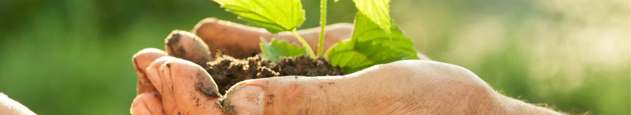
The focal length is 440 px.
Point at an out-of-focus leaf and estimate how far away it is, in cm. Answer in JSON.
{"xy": [279, 49], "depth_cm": 26.6}
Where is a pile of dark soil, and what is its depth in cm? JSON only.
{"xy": [266, 68], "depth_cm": 21.0}
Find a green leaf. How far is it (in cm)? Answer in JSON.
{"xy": [371, 47], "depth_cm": 23.8}
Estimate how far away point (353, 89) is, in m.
0.180
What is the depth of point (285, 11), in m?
0.232
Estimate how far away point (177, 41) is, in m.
0.247
